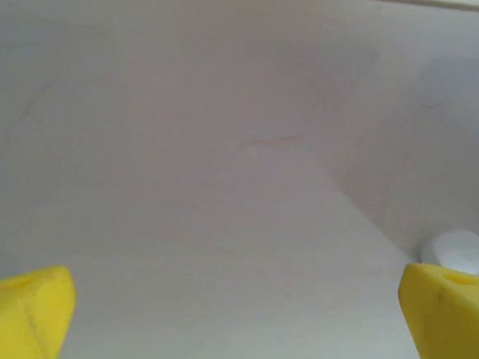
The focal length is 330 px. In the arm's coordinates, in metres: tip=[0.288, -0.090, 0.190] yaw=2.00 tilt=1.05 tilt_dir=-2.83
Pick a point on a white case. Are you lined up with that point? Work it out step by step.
White case: pixel (458, 251)
Spot straight below the gripper: (190, 340)
Gap right in the picture ~ 0.227 m
Gap up in the picture ~ 0.068 m
Picture right, in the arm's axes = (cos(yaw), sin(yaw)) = (cos(2.00), sin(2.00)) = (-0.416, 0.909)
Picture up, in the arm's axes = (-sin(yaw), cos(yaw)) = (-0.909, -0.416)
Move = gap right * picture right + gap up * picture up = 0.227 * (-0.416, 0.909) + 0.068 * (-0.909, -0.416) = (-0.156, 0.178) m
Goal = tip + move = (0.288, -0.090) + (-0.156, 0.178) = (0.132, 0.088) m
Distance to move = sqrt((-0.156)**2 + 0.178**2) = 0.237 m
Lined up (within 0.02 m)? 0.237 >= 0.02, so no
